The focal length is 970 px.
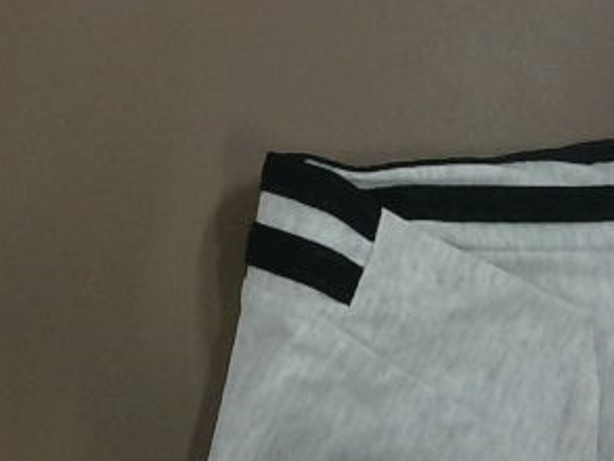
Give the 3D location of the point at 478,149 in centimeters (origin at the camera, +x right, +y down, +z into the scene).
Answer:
(5.5, -2.6, 31.7)

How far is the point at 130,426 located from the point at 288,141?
9.8cm

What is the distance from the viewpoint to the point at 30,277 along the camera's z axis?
0.867 ft

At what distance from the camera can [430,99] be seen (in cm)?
31.8

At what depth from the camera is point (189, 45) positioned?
11.90 inches

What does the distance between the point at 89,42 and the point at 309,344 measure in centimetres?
11.3

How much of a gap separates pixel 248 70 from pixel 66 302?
0.094 m

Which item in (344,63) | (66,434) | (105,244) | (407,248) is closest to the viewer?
(66,434)

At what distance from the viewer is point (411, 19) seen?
1.074 feet

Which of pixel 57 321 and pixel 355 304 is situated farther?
pixel 355 304

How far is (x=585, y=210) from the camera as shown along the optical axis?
31.5 cm

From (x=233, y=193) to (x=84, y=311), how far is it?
5.6cm

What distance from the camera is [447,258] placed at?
0.296 metres

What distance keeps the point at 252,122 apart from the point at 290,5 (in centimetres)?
4.6

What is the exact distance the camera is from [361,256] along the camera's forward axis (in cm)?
28.7

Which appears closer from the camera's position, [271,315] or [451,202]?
[271,315]

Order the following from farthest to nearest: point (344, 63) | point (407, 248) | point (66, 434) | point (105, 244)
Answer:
point (344, 63), point (407, 248), point (105, 244), point (66, 434)

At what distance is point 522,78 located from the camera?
13.00 inches

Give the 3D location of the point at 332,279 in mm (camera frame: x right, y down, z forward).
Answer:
(7, 14, 281)

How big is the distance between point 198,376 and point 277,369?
0.072 feet

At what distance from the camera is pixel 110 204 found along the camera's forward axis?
0.911ft

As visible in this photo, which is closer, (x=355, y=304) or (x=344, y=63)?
(x=355, y=304)

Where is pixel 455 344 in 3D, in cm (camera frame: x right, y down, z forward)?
(4.3, 3.3, 28.7)
